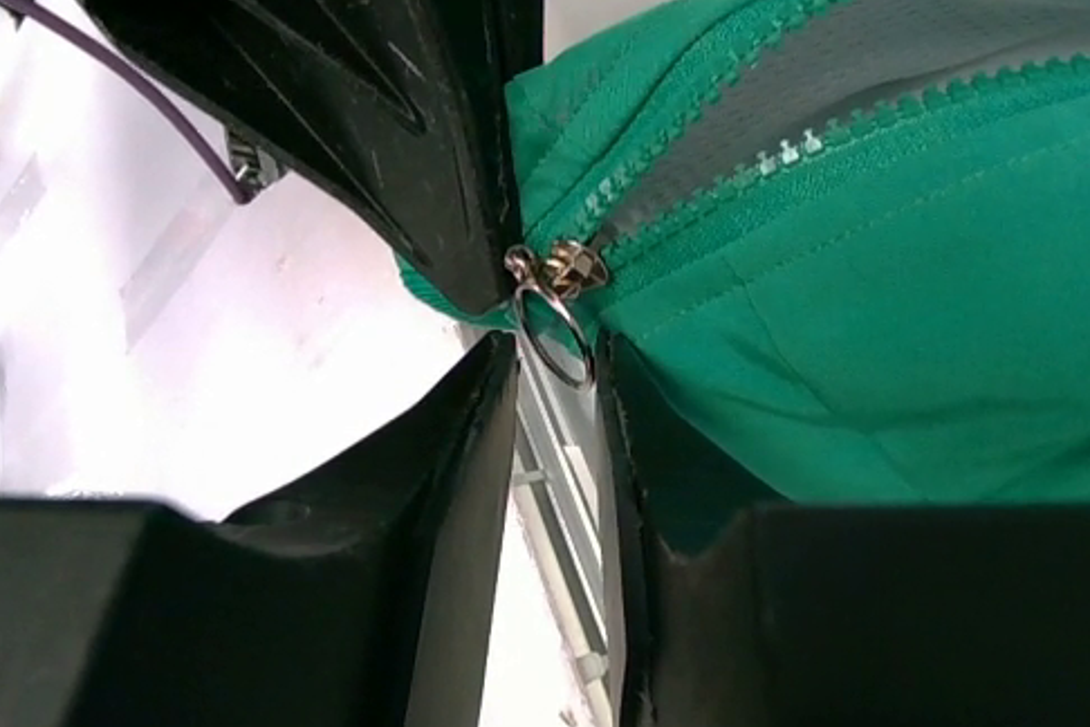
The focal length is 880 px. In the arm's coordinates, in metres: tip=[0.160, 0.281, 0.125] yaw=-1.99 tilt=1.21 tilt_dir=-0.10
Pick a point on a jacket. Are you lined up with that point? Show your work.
Jacket: at (996, 286)
Going straight down, the gripper lands at: (555, 351)
Error right in the image: about 0.066 m
Error up in the image: about 0.007 m
Image right, in the arm's axes = (cos(yaw), sin(yaw)) = (cos(-1.99), sin(-1.99)) = (-0.407, -0.913)
Image up, in the arm's axes = (-sin(yaw), cos(yaw)) = (0.913, -0.407)
Move = error right * image right + error up * image up = 0.066 * (-0.407, -0.913) + 0.007 * (0.913, -0.407) = (-0.020, -0.063) m
Goal = tip + move = (0.160, 0.281) + (-0.020, -0.063) = (0.140, 0.218) m
Distance to move = sqrt((-0.020)^2 + (-0.063)^2) = 0.066 m
Lined up (within 0.02 m)? 0.066 >= 0.02, so no
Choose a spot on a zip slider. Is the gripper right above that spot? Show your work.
Zip slider: at (566, 263)
Going straight down, the gripper lands at: (555, 351)
Error right in the image: about 0.011 m
Error up in the image: about 0.012 m
Image right, in the arm's axes = (cos(yaw), sin(yaw)) = (cos(-1.99), sin(-1.99)) = (-0.407, -0.913)
Image up, in the arm's axes = (-sin(yaw), cos(yaw)) = (0.913, -0.407)
Move = error right * image right + error up * image up = 0.011 * (-0.407, -0.913) + 0.012 * (0.913, -0.407) = (0.006, -0.015) m
Goal = tip + move = (0.160, 0.281) + (0.006, -0.015) = (0.166, 0.266) m
Distance to move = sqrt(0.006^2 + (-0.015)^2) = 0.016 m
Lined up (within 0.02 m)? 0.016 < 0.02, so yes
